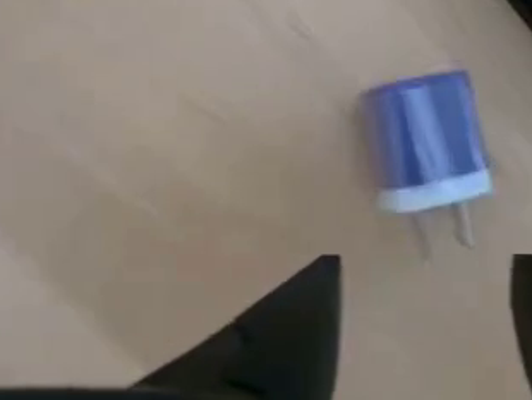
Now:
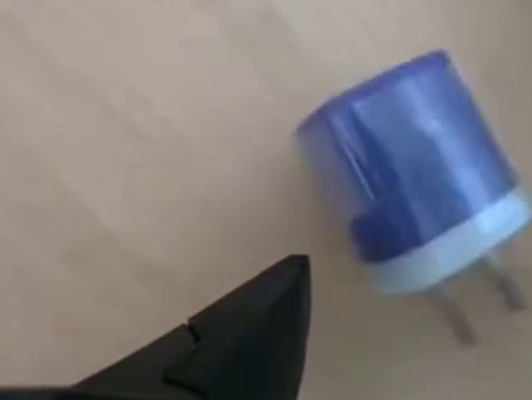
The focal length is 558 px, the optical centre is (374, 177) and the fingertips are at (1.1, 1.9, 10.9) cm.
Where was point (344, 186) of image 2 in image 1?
[377, 149]
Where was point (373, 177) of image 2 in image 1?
[399, 143]
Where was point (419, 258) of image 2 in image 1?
[410, 192]
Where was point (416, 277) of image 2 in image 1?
[403, 204]
